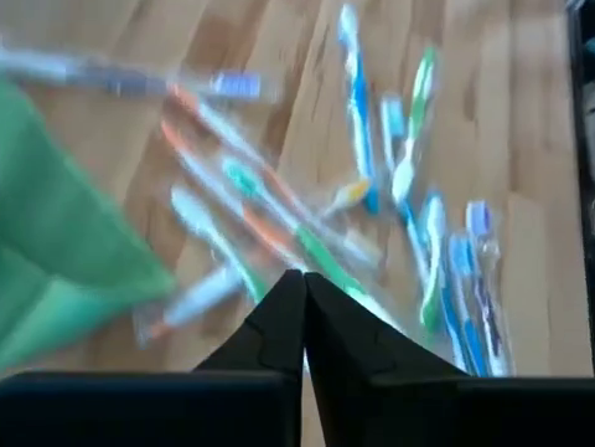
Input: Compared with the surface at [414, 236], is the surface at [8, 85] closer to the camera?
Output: Yes.
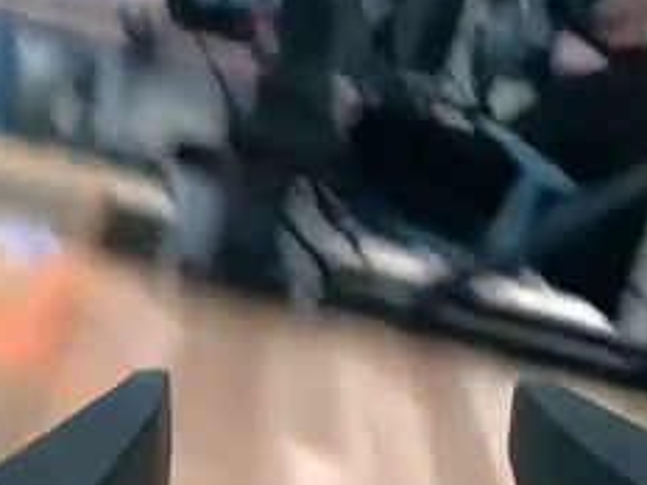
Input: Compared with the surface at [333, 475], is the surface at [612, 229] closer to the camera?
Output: No.
